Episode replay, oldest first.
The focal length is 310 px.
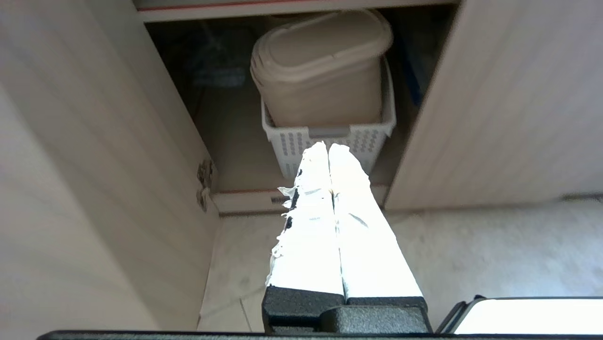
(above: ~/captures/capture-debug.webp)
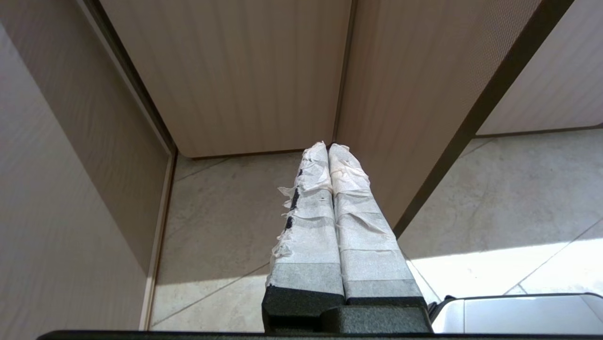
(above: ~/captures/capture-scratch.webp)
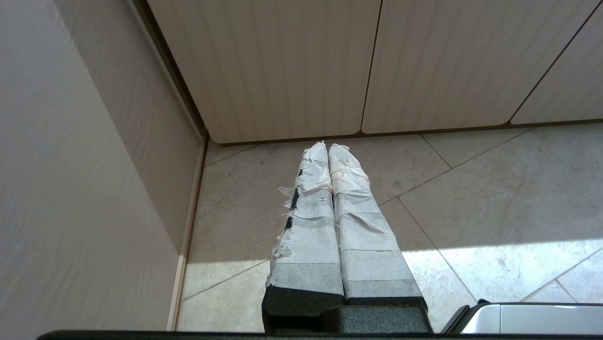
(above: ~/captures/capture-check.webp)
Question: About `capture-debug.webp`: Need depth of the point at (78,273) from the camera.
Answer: Depth: 32.5 centimeters.

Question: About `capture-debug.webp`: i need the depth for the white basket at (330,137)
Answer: Somewhere near 60.6 centimeters.

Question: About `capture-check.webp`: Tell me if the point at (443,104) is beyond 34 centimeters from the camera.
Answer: yes

